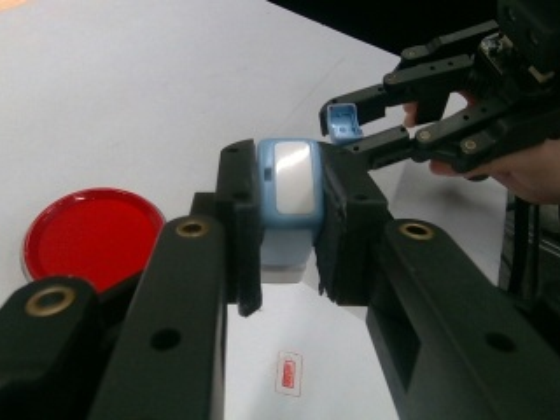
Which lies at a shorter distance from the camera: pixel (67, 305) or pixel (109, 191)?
Pixel (67, 305)

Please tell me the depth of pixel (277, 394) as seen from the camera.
About 19.3 cm

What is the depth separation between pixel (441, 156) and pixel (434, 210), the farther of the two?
About 9.8 cm

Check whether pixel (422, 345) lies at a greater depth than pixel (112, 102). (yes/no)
No

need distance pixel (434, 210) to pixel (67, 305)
About 29.4 cm

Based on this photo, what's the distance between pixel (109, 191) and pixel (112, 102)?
About 11.1 cm

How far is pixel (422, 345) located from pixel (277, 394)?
About 15.0 cm

